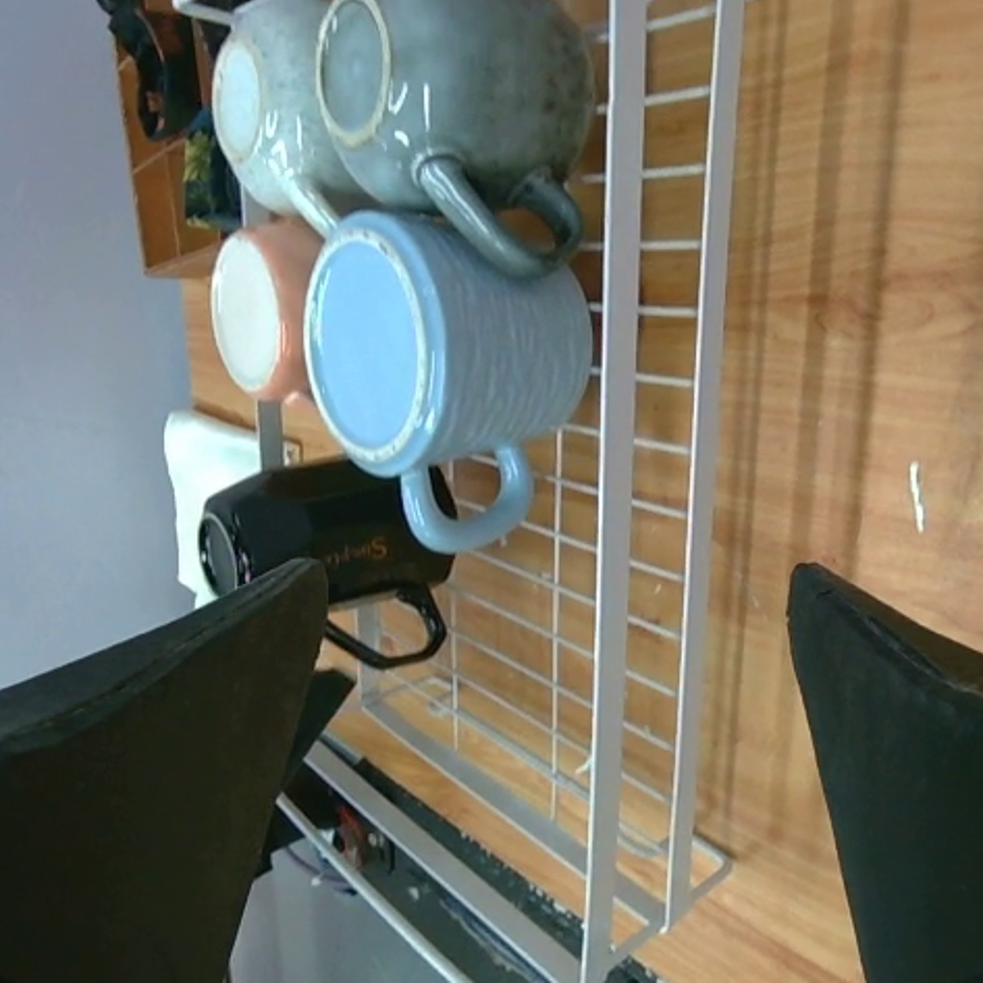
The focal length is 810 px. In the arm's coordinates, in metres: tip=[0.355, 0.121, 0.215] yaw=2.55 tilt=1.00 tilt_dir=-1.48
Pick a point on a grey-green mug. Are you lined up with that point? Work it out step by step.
Grey-green mug: pixel (454, 88)
Going straight down, the gripper lands at: (955, 471)
Gap right in the image ≈ -0.131 m
Gap up in the image ≈ 0.132 m
Image right, in the arm's axes = (cos(yaw), sin(yaw)) = (cos(2.55), sin(2.55)) = (-0.830, 0.558)
Image up, in the arm's axes = (-sin(yaw), cos(yaw)) = (-0.558, -0.830)
Move = gap right × image right + gap up × image up = -0.131 × (-0.830, 0.558) + 0.132 × (-0.558, -0.830) = (0.035, -0.183) m
Goal = tip + move = (0.355, 0.121) + (0.035, -0.183) = (0.390, -0.062) m
Distance to move = √(0.035² + (-0.183)²) = 0.186 m
Lined up (within 0.02 m)? 0.186 ≥ 0.02, so no
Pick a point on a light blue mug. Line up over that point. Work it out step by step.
Light blue mug: pixel (443, 358)
Going straight down, the gripper lands at: (955, 471)
Gap right in the image ≈ -0.134 m
Gap up in the image ≈ 0.040 m
Image right, in the arm's axes = (cos(yaw), sin(yaw)) = (cos(2.55), sin(2.55)) = (-0.830, 0.558)
Image up, in the arm's axes = (-sin(yaw), cos(yaw)) = (-0.558, -0.830)
Move = gap right × image right + gap up × image up = -0.134 × (-0.830, 0.558) + 0.040 × (-0.558, -0.830) = (0.089, -0.108) m
Goal = tip + move = (0.355, 0.121) + (0.089, -0.108) = (0.444, 0.013) m
Distance to move = √(0.089² + (-0.108)²) = 0.140 m
Already lined up (within 0.02 m)? 0.140 ≥ 0.02, so no
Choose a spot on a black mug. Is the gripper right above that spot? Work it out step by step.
Black mug: pixel (325, 510)
Going straight down, the gripper lands at: (955, 471)
Gap right in the image ≈ -0.251 m
Gap up in the image ≈ -0.033 m
Image right, in the arm's axes = (cos(yaw), sin(yaw)) = (cos(2.55), sin(2.55)) = (-0.830, 0.558)
Image up, in the arm's axes = (-sin(yaw), cos(yaw)) = (-0.558, -0.830)
Move = gap right × image right + gap up × image up = -0.251 × (-0.830, 0.558) + (-0.033) × (-0.558, -0.830) = (0.227, -0.113) m
Goal = tip + move = (0.355, 0.121) + (0.227, -0.113) = (0.582, 0.008) m
Distance to move = √(0.227² + (-0.113)²) = 0.254 m
Lined up (within 0.02 m)? 0.254 ≥ 0.02, so no
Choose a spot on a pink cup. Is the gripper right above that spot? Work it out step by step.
Pink cup: pixel (264, 264)
Going straight down, the gripper lands at: (955, 471)
Gap right in the image ≈ -0.252 m
Gap up in the image ≈ 0.080 m
Image right, in the arm's axes = (cos(yaw), sin(yaw)) = (cos(2.55), sin(2.55)) = (-0.830, 0.558)
Image up, in the arm's axes = (-sin(yaw), cos(yaw)) = (-0.558, -0.830)
Move = gap right × image right + gap up × image up = -0.252 × (-0.830, 0.558) + 0.080 × (-0.558, -0.830) = (0.165, -0.207) m
Goal = tip + move = (0.355, 0.121) + (0.165, -0.207) = (0.520, -0.086) m
Distance to move = √(0.165² + (-0.207)²) = 0.265 m
Lined up (within 0.02 m)? 0.265 ≥ 0.02, so no
